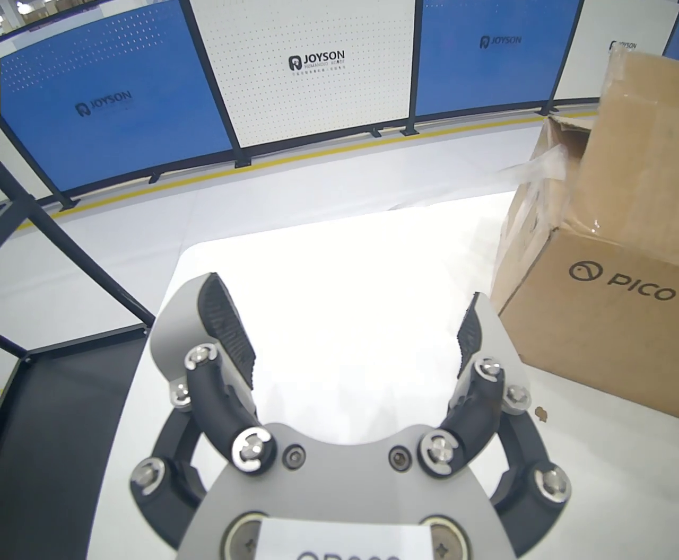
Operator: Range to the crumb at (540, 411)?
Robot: 0.23 m.
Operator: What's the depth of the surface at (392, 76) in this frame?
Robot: 1.96 m.
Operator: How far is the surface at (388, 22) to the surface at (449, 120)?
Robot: 1.04 m.
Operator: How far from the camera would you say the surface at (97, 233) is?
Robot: 1.62 m.
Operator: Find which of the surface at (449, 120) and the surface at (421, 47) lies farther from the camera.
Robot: The surface at (449, 120).
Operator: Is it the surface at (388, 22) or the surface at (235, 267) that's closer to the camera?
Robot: The surface at (235, 267).
